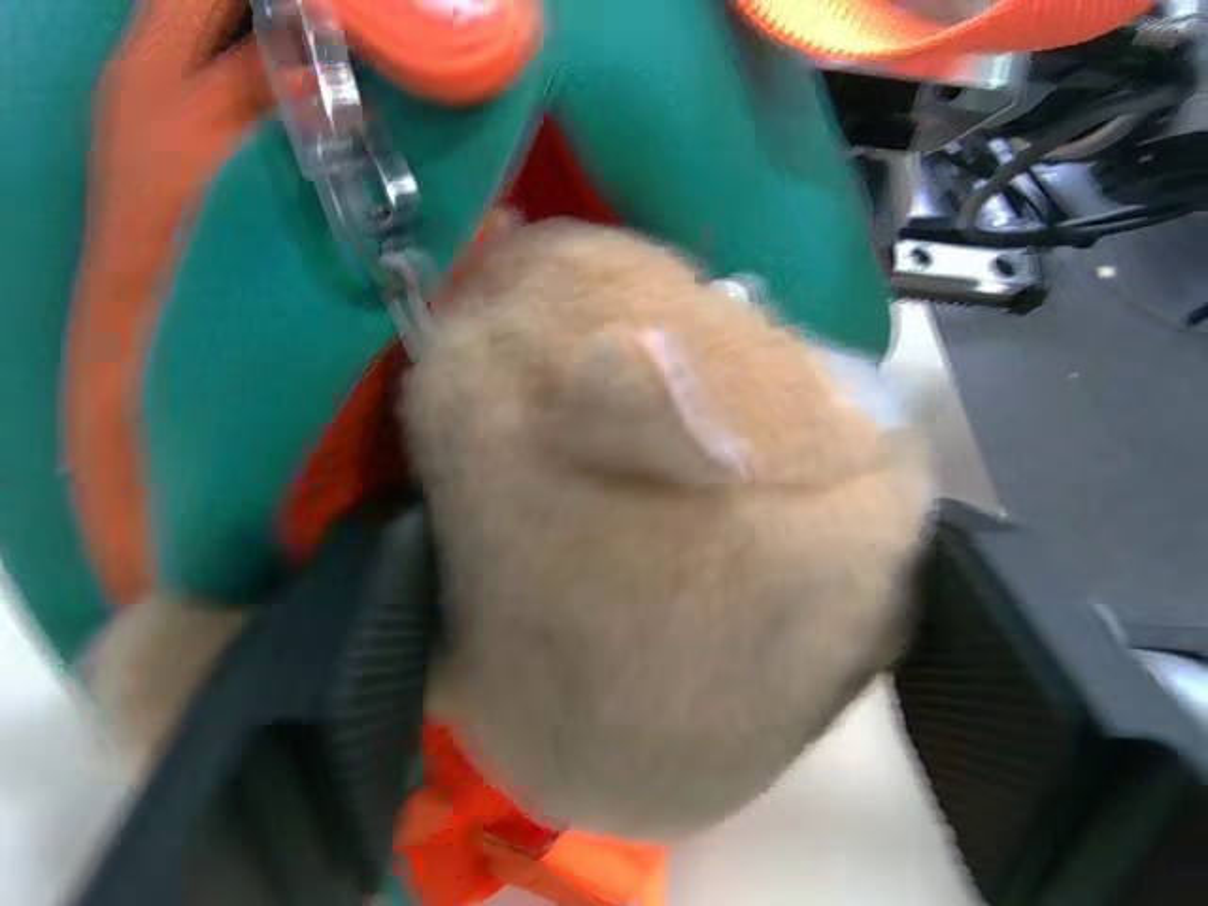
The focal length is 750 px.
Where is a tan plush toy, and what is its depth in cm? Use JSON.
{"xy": [644, 604], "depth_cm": 6.9}
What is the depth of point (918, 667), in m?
0.082
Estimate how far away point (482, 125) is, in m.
0.073
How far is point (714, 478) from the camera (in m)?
0.068
